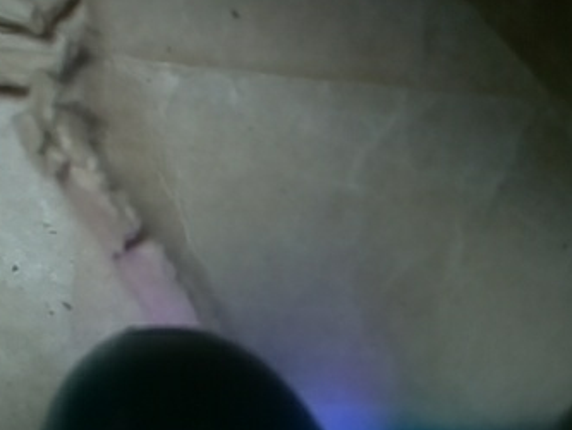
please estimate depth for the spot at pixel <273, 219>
about 6.5 cm
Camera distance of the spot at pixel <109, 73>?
about 6.3 cm
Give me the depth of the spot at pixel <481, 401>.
about 6.8 cm
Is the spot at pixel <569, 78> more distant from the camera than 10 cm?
no
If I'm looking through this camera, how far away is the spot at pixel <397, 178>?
about 6.9 cm
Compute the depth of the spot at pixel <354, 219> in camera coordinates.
about 6.7 cm
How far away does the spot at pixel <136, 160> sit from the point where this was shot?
about 6.2 cm
